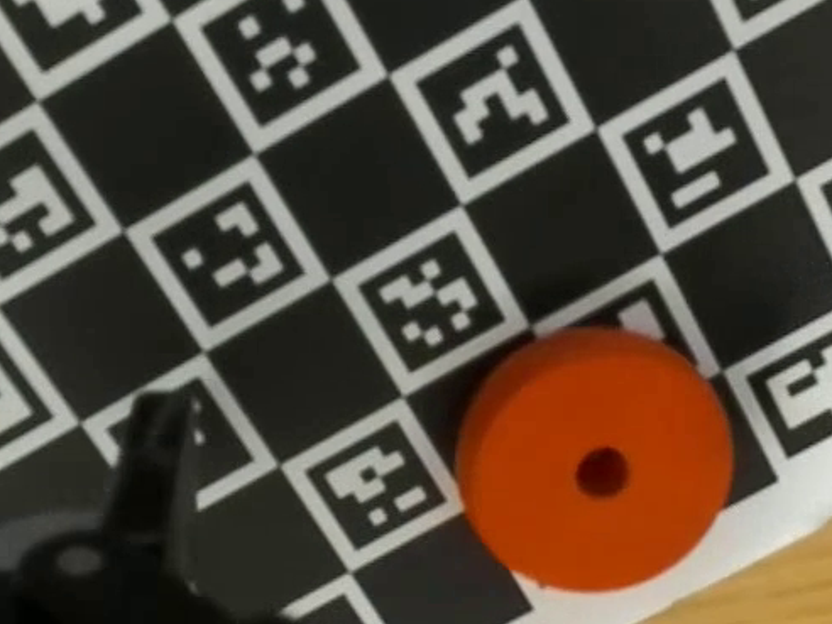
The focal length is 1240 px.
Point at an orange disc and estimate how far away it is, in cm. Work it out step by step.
Location: (597, 459)
Opposite edges: (457, 460), (731, 460)
Apparent size = 731 - 457 = 274 px
Physical size ≈ 3.7 cm
Distance from the camera = focal length * physical size / apparent size = 1240 * 3.7 / 274 = 16.7 cm
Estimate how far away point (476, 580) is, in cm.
18.1
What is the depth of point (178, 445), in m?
0.140
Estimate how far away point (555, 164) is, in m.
0.163
